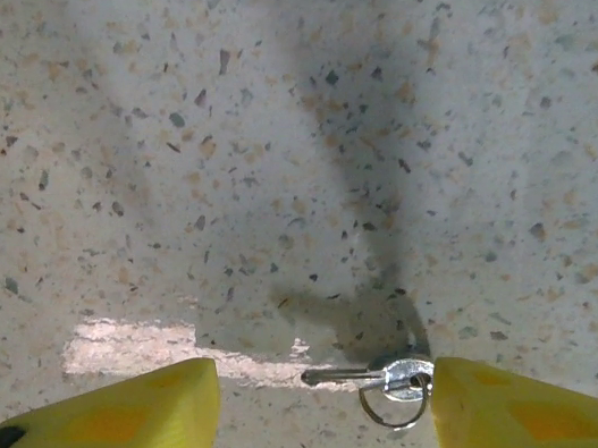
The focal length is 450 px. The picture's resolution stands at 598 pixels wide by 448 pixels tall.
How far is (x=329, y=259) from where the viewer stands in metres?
0.096

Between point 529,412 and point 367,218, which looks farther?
point 367,218

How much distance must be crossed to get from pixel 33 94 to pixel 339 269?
7.6 centimetres

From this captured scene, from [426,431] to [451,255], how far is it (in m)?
0.044

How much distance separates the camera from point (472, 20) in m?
0.080

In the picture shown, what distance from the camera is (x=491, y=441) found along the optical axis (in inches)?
2.45

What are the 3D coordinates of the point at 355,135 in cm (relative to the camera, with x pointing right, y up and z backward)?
(1.1, 1.8, -8.9)

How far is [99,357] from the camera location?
111mm

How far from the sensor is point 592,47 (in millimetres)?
78

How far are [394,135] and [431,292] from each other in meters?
0.035

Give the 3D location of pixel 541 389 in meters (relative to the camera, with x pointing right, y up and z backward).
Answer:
(0.041, -0.028, -0.073)

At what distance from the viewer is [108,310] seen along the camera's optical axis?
0.353 feet

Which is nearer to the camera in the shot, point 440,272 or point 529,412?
point 529,412

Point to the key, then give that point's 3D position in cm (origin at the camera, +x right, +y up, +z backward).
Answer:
[375,374], at (1.8, -3.5, -10.2)

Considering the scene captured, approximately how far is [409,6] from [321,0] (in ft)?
0.054

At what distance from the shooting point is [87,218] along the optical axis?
0.102m

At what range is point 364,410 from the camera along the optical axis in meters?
0.105
